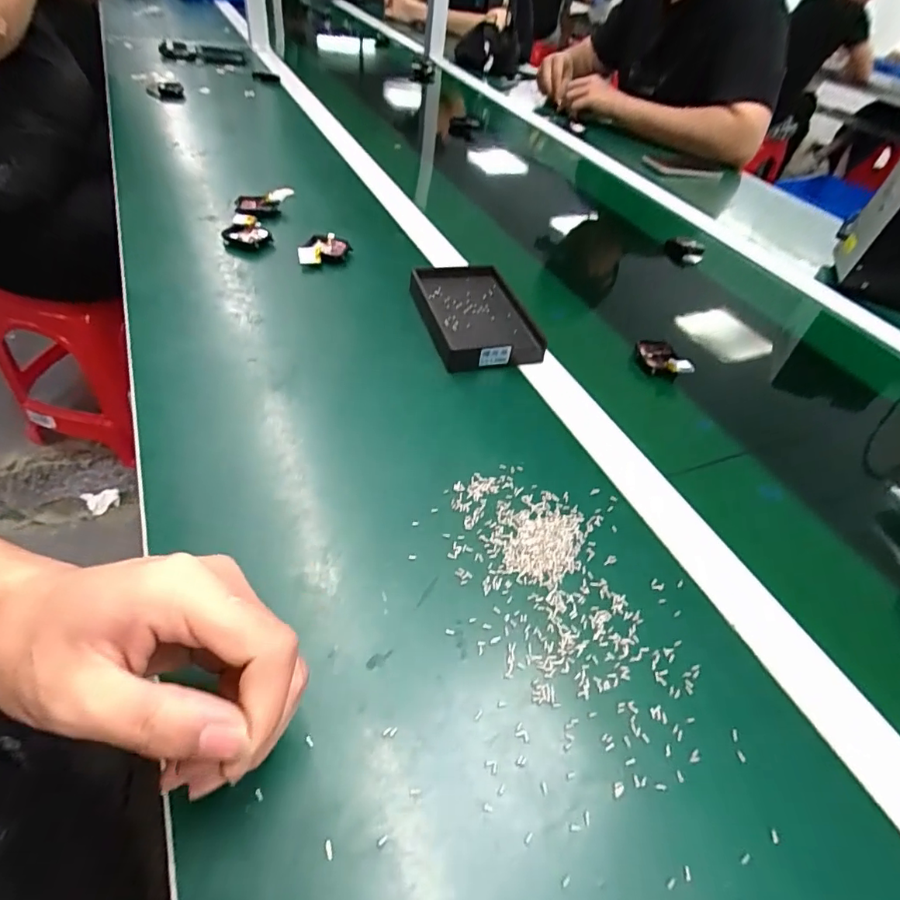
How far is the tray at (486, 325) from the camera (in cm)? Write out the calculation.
Opposite edges: (412, 270), (542, 359)
Actual size ~ 14.8 cm
Apparent size = sqrt((542 - 412)**2 + (359 - 270)**2) = 158 px
Focal length ~ 510 px
Depth = focal length * actual size / apparent size = 510 * 14.8 / 158 = 47.8 cm
